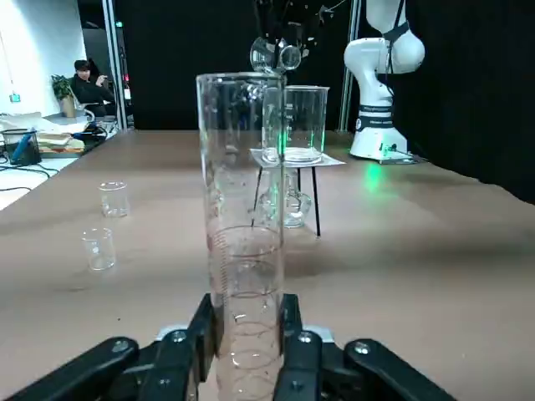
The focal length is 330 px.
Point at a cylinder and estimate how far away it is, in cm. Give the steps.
Pixel: (244, 213)
Edges: (206, 236), (282, 236)
Size in the image = 282 - 206 = 76 px
Real size: about 2.9 cm
Distance = focal length * real size / size in the image = 330 * 2.9 / 76 = 12.6 cm
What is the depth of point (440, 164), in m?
1.099
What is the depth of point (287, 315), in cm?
12.6
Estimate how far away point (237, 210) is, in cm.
11.9
